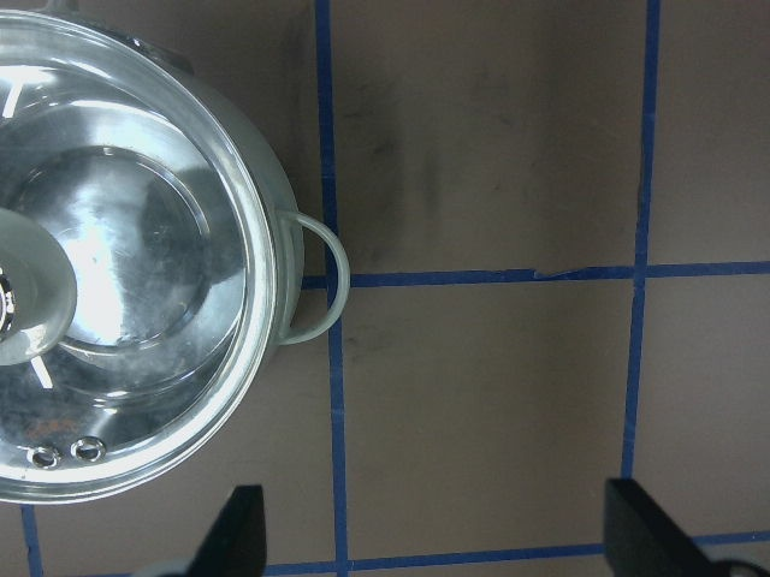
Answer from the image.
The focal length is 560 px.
Quick one: fingertip distance to the lid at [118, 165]? Roughly is fine. Say it as you would aloud. Twenty-nine centimetres
